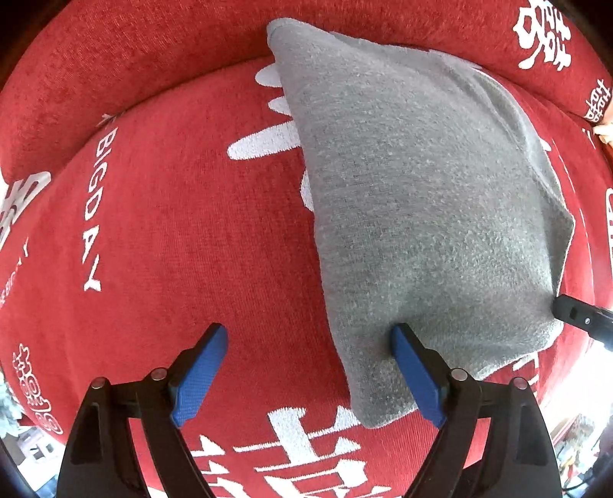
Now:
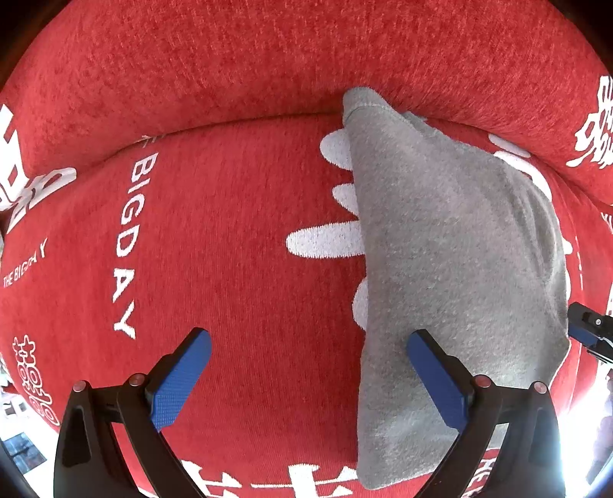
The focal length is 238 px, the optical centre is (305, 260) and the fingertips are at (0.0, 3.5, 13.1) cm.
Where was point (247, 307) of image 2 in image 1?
[192, 220]
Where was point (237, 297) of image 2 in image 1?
[183, 213]
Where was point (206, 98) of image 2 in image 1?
[150, 63]
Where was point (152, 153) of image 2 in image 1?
[112, 129]
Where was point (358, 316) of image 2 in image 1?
[308, 202]
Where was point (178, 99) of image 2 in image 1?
[127, 69]
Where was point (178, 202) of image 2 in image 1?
[133, 156]
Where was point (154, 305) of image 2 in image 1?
[114, 250]
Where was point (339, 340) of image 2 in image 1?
[291, 233]
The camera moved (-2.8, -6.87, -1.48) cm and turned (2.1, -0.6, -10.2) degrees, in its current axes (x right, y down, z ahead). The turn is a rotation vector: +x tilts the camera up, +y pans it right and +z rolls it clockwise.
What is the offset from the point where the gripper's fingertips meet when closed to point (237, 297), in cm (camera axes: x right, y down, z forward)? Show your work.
In image 1: (183, 213)
Lens distortion: too large to triangulate
Estimated depth ≈ 16.7 cm
Right of the camera ≈ -4.9 cm
Down from the camera ≈ 2.7 cm
From the fingertips = (right, down, depth) - fingertips = (-4.9, 2.7, 16.7) - (0.0, 3.5, 13.1) = (-4.9, -0.8, 3.6) cm
Would the fingertips close on that exact spot? no
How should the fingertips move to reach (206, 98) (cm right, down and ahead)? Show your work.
In image 1: (150, 63)
Lens distortion: too large to triangulate
Estimated depth ≈ 14.7 cm
Right of the camera ≈ -8.0 cm
Down from the camera ≈ -13.1 cm
From the fingertips = (right, down, depth) - fingertips = (-8.0, -13.1, 14.7) - (0.0, 3.5, 13.1) = (-8.0, -16.6, 1.6) cm
Would the fingertips close on that exact spot? no
